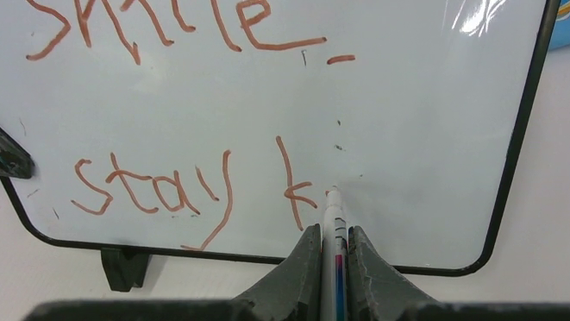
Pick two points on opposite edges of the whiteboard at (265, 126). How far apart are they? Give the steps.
Actual span ≈ 27.8 cm
Opposite edges: (1, 126), (523, 126)
Span in the image = 523 - 1 = 522 px
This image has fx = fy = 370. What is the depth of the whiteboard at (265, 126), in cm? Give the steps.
Distance = focal length * actual span / span in the image = 370 * 27.8 / 522 = 19.7 cm
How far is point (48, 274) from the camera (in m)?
0.258
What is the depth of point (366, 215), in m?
0.216
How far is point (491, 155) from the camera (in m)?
0.190
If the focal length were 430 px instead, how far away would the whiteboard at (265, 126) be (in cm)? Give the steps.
Distance = focal length * actual span / span in the image = 430 * 27.8 / 522 = 22.9 cm
